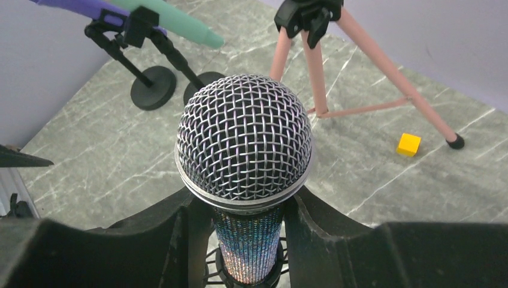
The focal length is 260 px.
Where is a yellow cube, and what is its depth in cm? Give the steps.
Position in the image: (410, 141)
Edges: (405, 155), (411, 135)
Size in pixels = √((411 - 405)² + (155 - 135)²) = 21 px
True size ≈ 3.2 cm
Distance from the camera = focal length · true size / size in pixels = 260 · 3.2 / 21 = 39.6 cm
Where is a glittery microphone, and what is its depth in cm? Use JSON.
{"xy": [244, 153], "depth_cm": 8.1}
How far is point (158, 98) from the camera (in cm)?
57.9
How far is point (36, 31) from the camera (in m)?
0.593
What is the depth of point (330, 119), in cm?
46.4
